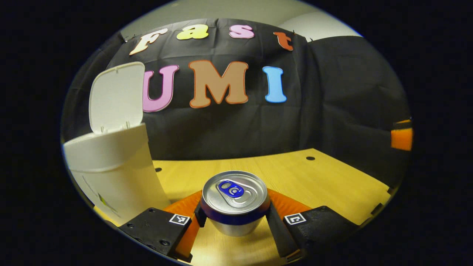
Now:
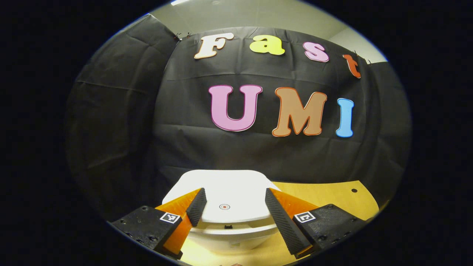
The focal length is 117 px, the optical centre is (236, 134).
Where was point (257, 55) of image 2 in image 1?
[181, 41]
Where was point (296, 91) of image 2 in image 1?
[211, 62]
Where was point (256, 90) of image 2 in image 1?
[173, 69]
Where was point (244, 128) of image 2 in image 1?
[163, 106]
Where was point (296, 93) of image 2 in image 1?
[211, 64]
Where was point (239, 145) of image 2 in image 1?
[162, 125]
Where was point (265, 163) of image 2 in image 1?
[192, 141]
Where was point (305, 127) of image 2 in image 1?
[227, 95]
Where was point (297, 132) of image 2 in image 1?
[218, 101]
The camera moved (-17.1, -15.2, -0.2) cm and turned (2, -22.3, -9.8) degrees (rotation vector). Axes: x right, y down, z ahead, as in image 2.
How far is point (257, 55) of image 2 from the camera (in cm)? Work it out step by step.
Same point in image 1: (181, 41)
Lens distortion: too large to triangulate
Depth ≈ 55.8 cm
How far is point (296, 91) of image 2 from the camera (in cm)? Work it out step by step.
Same point in image 1: (211, 62)
Lens distortion: too large to triangulate
Depth ≈ 54.5 cm
